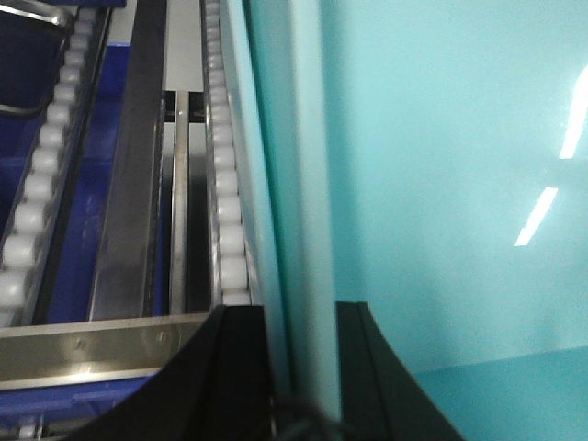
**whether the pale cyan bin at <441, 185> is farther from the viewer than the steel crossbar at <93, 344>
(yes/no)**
no

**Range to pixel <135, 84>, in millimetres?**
478 mm

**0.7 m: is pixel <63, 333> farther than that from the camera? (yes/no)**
no

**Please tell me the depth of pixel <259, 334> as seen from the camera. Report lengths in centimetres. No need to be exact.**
9 cm

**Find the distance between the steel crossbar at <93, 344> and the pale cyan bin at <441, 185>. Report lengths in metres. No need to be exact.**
0.25 m

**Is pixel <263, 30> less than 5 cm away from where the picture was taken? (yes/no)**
no

